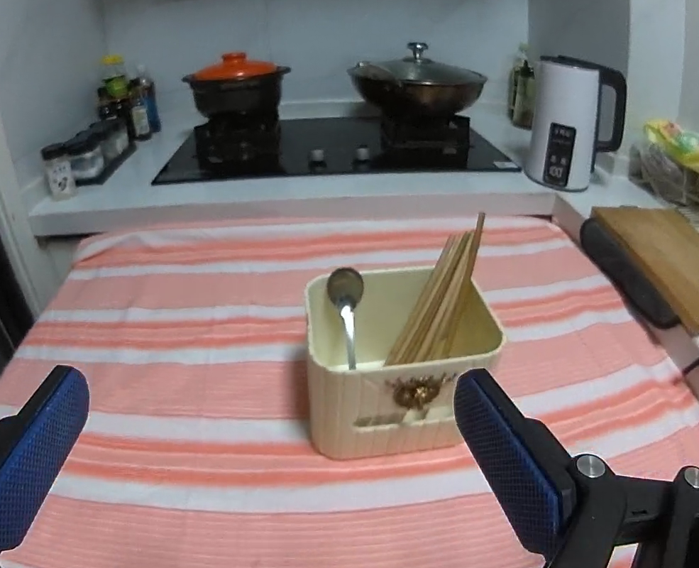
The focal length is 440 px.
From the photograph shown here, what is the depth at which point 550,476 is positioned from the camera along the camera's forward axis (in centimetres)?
7.4

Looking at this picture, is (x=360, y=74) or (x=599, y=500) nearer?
(x=599, y=500)

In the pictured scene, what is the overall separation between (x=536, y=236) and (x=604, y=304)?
0.211 meters

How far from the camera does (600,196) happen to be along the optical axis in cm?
77.2

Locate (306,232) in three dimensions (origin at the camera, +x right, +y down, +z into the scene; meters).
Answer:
(-0.073, -0.087, 0.736)

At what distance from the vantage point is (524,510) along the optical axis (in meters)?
0.079

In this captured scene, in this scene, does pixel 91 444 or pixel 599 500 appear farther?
pixel 91 444

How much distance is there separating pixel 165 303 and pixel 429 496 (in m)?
0.424

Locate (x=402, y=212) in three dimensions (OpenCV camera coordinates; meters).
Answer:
(0.096, -0.124, 0.768)

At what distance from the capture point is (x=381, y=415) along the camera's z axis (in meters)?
0.360

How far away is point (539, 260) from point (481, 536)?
47.5cm

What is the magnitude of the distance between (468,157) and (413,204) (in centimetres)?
25.2

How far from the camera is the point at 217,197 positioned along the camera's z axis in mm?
737

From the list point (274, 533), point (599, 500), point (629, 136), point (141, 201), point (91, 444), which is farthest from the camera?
point (629, 136)

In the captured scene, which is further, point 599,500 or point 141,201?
point 141,201

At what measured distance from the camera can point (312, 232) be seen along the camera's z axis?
737 millimetres

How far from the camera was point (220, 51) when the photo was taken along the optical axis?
3.641 ft

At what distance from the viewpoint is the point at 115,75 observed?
98.7 cm

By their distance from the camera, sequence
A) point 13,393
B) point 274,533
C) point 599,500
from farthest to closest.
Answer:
point 13,393
point 274,533
point 599,500

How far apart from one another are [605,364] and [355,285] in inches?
13.41

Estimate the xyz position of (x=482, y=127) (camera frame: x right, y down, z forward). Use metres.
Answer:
(0.385, -0.422, 1.134)

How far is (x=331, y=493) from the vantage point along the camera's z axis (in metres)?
0.365

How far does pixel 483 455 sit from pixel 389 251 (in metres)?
0.596
